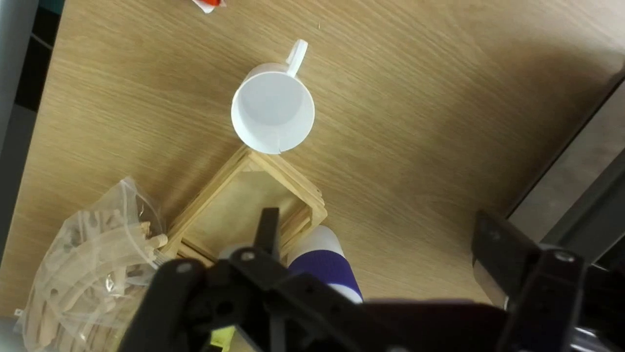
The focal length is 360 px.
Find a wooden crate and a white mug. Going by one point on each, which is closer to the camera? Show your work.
Wooden crate: at (288, 177), depth ~ 37.5 cm
White mug: at (273, 112), depth ~ 32.0 cm
Comparison: 32.0 < 37.5
Closer to the camera: white mug
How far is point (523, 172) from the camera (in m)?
0.45
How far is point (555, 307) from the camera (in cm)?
8.5
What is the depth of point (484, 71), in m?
0.39
